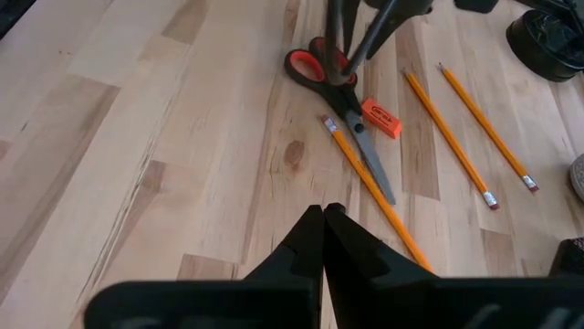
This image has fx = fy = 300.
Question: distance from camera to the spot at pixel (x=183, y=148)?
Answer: Approximately 23.7 centimetres

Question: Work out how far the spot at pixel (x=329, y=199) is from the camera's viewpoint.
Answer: Approximately 25.4 centimetres

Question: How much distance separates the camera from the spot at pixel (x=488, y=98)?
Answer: Approximately 38.4 centimetres

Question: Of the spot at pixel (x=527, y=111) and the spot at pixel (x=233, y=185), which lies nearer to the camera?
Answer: The spot at pixel (x=233, y=185)

